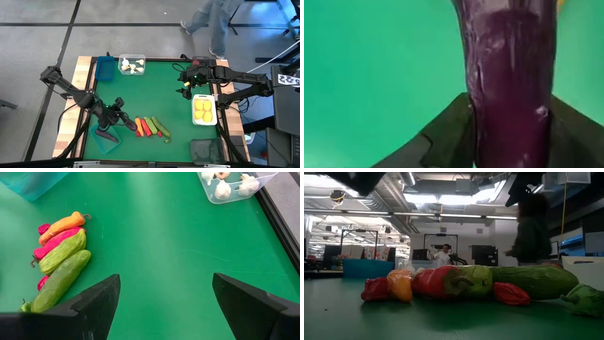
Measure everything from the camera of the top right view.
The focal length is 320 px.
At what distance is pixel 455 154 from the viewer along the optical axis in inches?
2.77

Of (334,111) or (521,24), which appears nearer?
(521,24)

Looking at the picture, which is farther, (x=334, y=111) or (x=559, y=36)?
(x=334, y=111)

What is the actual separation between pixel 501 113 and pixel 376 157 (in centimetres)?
31.4

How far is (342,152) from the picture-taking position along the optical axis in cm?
40.5

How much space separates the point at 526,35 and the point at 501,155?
0.117 feet

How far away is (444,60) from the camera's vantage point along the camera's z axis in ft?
1.071

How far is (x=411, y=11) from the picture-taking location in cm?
34.7

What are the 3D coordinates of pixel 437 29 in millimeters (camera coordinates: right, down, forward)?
(-17, -58, 330)

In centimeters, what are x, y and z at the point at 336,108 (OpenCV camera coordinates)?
(-14.5, 2.9, 41.1)

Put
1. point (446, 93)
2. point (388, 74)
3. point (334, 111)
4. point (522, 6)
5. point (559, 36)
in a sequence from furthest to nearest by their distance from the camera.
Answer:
1. point (334, 111)
2. point (388, 74)
3. point (446, 93)
4. point (559, 36)
5. point (522, 6)

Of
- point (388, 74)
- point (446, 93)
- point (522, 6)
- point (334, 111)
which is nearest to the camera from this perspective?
point (522, 6)

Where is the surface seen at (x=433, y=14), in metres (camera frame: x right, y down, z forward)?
(-0.021, -0.074, 0.332)

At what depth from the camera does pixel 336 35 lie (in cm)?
41.0

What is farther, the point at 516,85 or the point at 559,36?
the point at 559,36

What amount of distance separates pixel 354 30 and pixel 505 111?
1.128 feet

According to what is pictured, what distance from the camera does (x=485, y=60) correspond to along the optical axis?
0.083 metres

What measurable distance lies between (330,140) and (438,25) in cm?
20.8

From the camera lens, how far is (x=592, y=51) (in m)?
0.252

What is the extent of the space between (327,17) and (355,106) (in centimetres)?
12.7

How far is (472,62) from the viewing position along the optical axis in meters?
0.085

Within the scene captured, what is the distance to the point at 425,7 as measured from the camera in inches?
13.29

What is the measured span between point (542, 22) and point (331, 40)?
0.385m
